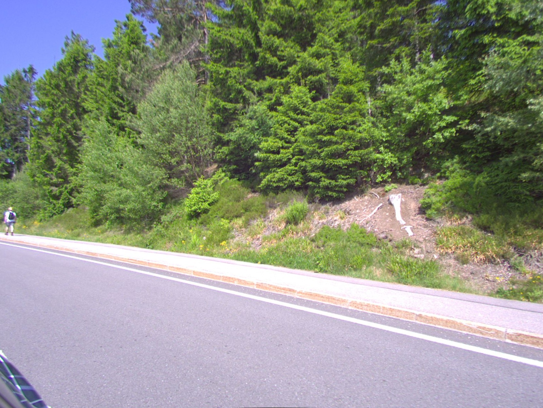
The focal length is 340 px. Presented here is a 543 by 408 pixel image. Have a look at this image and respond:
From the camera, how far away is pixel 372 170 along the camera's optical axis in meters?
12.0

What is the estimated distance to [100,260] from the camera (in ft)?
34.0

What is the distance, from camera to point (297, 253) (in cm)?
925

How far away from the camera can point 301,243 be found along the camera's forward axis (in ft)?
31.3

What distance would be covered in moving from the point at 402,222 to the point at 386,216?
622 mm

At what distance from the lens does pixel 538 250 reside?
6639mm

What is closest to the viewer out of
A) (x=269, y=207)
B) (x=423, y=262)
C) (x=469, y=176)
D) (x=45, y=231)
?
(x=423, y=262)

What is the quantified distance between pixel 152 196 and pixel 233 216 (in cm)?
496

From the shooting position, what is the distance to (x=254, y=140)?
13.3m

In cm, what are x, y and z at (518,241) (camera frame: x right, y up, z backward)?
(505, -74, -684)

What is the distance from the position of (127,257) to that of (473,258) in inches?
356

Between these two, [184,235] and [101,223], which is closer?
[184,235]

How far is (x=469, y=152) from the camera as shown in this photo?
32.5ft

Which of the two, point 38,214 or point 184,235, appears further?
point 38,214

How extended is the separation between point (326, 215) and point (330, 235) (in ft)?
3.57

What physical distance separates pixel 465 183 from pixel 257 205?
6.63 metres

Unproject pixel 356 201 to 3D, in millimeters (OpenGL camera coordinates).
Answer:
(2701, 67, -10710)

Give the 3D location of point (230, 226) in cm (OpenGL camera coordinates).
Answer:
(-147, -79, -1229)

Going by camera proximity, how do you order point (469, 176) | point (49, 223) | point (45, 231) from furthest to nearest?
1. point (49, 223)
2. point (45, 231)
3. point (469, 176)

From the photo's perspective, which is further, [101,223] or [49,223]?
[49,223]

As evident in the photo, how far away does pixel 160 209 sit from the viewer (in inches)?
650

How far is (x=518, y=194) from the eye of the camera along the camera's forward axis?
305 inches

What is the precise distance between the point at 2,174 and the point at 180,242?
140 feet
